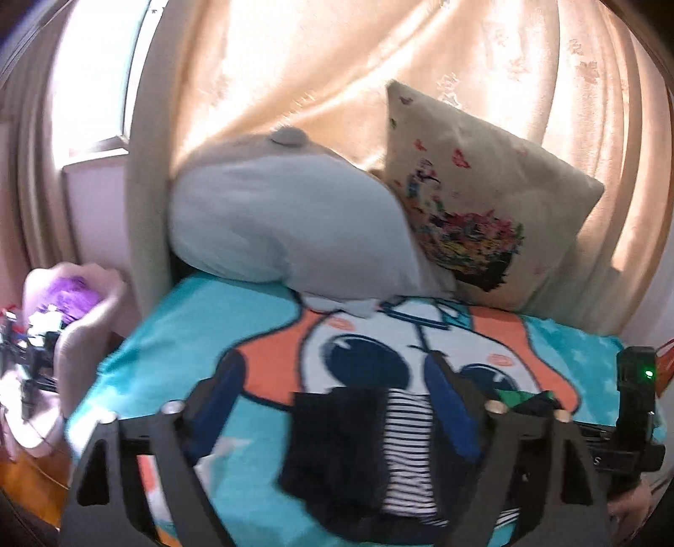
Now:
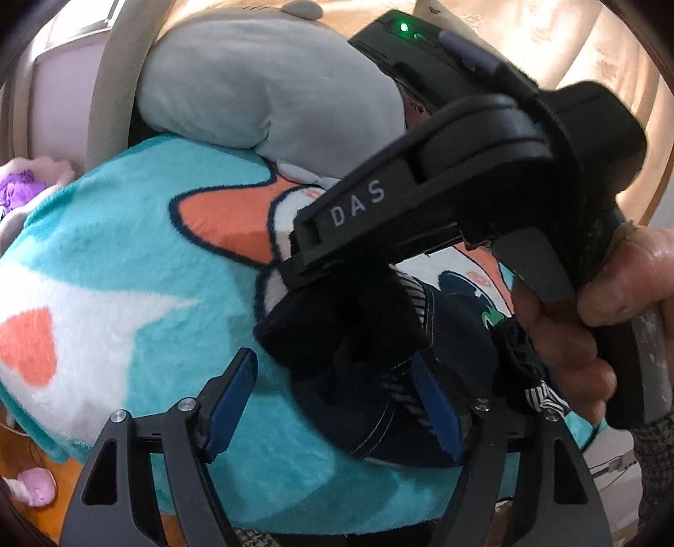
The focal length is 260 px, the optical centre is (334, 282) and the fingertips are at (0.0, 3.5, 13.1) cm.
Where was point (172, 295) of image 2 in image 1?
[228, 436]
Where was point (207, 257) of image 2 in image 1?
[249, 405]
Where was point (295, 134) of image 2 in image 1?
[310, 271]
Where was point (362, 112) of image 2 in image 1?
[366, 242]
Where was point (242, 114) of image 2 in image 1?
[260, 258]
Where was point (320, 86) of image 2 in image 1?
[322, 226]
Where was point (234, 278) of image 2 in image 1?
[269, 421]
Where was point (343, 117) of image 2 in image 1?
[349, 250]
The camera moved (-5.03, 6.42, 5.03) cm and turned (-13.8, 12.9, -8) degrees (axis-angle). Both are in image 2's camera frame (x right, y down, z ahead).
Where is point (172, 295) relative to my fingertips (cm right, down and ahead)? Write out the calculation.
In image 1: (228, 436)
Lens distortion: too large to triangulate
Depth by eye ≈ 12.5 cm
Right of the camera ≈ -9.1 cm
Down from the camera ≈ 0.7 cm
Offset = (right, down, depth) - fingertips = (-9.1, 0.7, 12.5) - (0.0, 3.5, 13.1) = (-9.1, -2.8, -0.6) cm
Between the fingers? no
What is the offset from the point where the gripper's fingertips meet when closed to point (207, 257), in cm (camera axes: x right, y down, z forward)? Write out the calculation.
In image 1: (249, 405)
Lens distortion: too large to triangulate
Depth by eye ≈ 15.1 cm
Right of the camera ≈ -8.1 cm
Down from the camera ≈ -1.6 cm
Offset = (right, down, depth) - fingertips = (-8.1, -1.6, 15.1) - (0.0, 3.5, 13.1) = (-8.1, -5.1, 2.0) cm
Between the fingers? no
